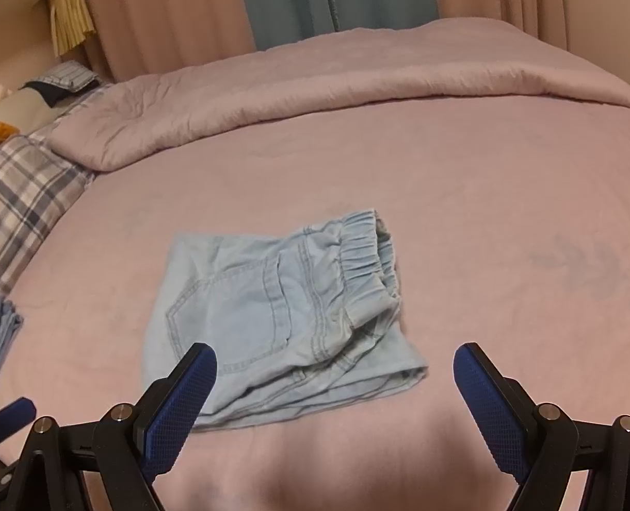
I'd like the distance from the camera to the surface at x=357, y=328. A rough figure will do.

approximately 195 mm

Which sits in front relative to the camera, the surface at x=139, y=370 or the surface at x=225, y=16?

the surface at x=139, y=370

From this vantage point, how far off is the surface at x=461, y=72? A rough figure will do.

approximately 509 mm

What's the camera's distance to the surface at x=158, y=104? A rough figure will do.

approximately 910 mm

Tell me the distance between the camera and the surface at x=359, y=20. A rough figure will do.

approximately 1019 mm

